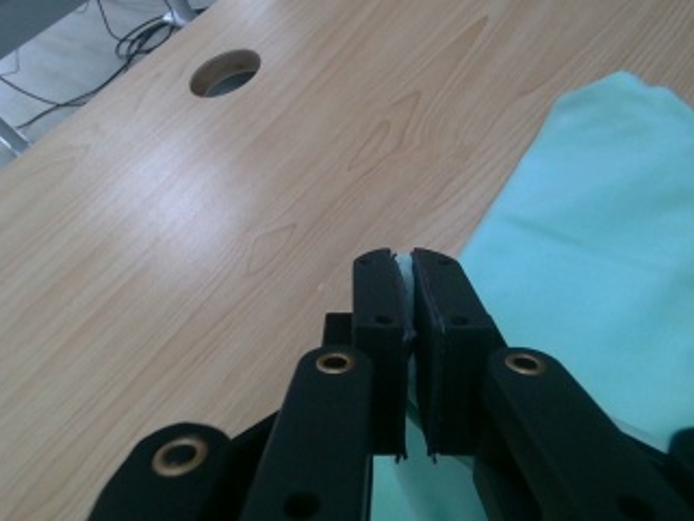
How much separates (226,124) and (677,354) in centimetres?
24.1

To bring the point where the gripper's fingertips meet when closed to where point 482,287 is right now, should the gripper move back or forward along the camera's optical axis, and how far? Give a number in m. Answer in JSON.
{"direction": "forward", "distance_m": 0.057}

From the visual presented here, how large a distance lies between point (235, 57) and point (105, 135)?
9.8cm

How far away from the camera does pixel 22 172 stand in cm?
30.0

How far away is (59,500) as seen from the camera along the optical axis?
170 millimetres

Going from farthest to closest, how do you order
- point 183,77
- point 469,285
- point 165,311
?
point 183,77
point 165,311
point 469,285

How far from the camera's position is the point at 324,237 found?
206 mm

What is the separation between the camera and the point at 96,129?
308 mm

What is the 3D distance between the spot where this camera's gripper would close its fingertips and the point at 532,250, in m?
0.084

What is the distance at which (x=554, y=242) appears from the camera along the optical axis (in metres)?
0.175

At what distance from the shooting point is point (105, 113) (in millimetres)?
315

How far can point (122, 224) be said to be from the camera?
9.73 inches

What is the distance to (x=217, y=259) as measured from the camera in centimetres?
21.5

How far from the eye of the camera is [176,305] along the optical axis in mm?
207

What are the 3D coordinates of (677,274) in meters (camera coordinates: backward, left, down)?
(-0.152, -0.110, 0.005)

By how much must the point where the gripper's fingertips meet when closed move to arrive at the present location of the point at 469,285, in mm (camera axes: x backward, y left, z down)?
(25, -10, -3)

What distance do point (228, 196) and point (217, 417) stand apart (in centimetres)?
11.2

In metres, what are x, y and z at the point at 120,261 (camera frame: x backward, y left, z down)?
(-0.232, 0.110, 0.001)

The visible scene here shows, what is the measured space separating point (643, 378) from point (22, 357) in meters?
0.246

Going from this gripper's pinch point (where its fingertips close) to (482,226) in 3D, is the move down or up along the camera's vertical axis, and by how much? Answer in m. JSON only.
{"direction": "up", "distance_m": 0.021}

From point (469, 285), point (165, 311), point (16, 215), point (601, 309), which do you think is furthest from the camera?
point (16, 215)

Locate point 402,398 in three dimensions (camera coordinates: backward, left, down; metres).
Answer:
(-0.079, -0.009, 0.023)

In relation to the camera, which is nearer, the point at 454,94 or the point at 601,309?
the point at 601,309

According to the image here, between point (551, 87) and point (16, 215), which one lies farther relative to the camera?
point (16, 215)

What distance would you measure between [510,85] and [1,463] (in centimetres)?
27.5

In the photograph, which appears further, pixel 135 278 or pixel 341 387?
pixel 135 278
